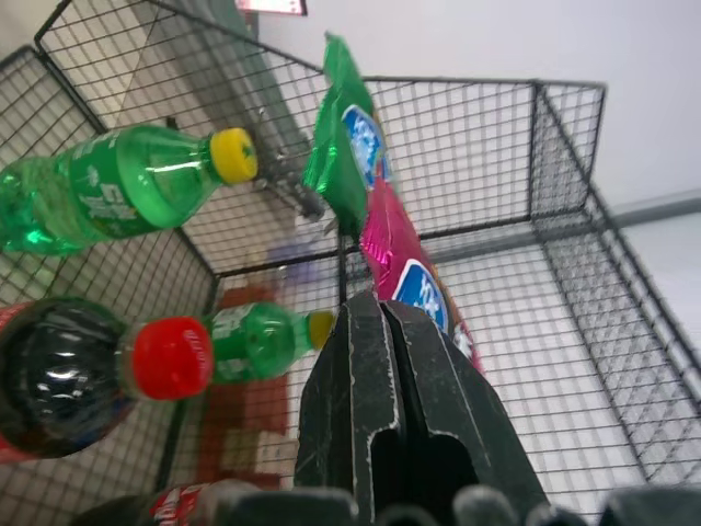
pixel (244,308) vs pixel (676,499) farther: pixel (244,308)
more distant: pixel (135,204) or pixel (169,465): pixel (169,465)
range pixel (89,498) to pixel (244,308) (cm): 16
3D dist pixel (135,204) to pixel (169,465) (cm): 23
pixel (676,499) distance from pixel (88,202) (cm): 25
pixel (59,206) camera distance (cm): 23
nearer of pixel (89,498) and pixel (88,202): pixel (88,202)
